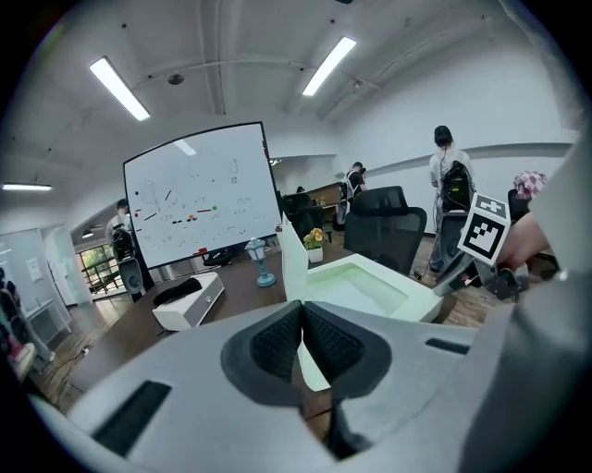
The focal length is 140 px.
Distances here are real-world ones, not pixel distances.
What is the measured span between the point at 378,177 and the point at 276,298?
130.76 inches

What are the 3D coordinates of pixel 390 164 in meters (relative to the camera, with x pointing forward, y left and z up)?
(2.358, -1.873, 1.409)

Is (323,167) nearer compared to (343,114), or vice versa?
(343,114)

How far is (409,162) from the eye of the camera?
2003 mm

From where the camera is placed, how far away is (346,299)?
13.68 inches

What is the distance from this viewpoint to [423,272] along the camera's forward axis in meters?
1.287

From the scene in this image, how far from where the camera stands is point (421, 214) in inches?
22.88

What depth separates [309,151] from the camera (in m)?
3.243

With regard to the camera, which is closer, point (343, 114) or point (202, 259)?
point (202, 259)

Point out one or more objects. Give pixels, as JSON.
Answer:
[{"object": "cover", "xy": [291, 267]}]

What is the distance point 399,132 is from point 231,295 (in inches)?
130.58

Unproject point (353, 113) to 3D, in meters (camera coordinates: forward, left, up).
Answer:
(2.550, -1.307, 2.866)

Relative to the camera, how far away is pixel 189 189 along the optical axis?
812 millimetres

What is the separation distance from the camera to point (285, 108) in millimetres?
2750

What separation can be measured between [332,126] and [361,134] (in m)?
1.097

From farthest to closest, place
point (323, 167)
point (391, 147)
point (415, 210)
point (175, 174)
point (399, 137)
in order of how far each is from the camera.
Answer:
point (323, 167)
point (391, 147)
point (399, 137)
point (175, 174)
point (415, 210)

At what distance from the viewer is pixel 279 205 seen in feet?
3.391

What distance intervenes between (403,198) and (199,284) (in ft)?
3.301
